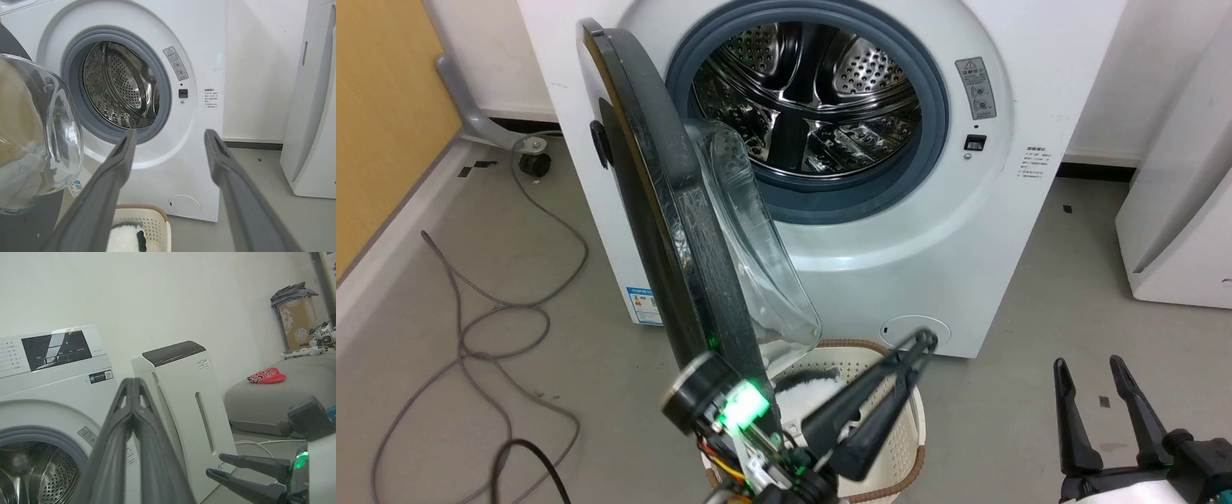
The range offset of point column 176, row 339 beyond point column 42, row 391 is 35.2 inches.
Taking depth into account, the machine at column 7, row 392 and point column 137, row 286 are 38.6 inches apart.
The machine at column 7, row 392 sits 13.9 inches from the camera.
